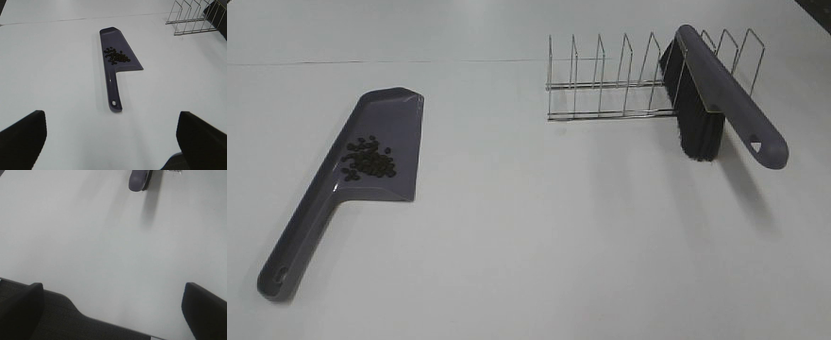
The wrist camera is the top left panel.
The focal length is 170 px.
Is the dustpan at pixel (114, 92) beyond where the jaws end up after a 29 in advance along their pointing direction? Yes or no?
no

